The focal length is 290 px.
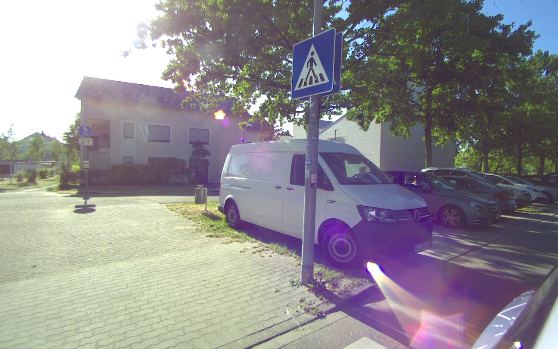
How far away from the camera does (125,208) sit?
30.4ft

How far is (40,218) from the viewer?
7557mm

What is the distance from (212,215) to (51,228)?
3.64m

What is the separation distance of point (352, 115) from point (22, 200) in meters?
17.3

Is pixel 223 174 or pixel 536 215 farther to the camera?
pixel 536 215

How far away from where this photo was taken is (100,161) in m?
24.7

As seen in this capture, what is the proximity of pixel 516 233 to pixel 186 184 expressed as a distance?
21845 millimetres

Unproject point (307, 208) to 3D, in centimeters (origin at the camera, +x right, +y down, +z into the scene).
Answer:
(57, 64, 511)

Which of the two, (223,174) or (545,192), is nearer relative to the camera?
(223,174)

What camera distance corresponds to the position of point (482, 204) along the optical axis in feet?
25.5

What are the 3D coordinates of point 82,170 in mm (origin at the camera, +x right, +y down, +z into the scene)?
(-15951, -38, 23929)

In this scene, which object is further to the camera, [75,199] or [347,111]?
[347,111]

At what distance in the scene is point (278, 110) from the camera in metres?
16.6

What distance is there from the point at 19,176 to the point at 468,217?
49.2m

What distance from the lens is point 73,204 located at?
33.0ft

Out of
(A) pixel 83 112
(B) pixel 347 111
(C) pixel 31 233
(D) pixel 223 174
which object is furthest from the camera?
(A) pixel 83 112

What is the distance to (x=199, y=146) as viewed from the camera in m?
26.1

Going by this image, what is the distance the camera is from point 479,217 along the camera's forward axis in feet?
25.5

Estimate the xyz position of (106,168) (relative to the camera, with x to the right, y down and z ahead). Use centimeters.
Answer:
(-1321, -21, 2256)

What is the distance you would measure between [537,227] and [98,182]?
2579 centimetres

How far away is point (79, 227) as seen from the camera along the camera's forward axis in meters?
6.52

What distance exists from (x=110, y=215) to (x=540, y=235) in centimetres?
1129

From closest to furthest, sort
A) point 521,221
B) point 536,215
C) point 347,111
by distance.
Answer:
point 521,221 → point 536,215 → point 347,111
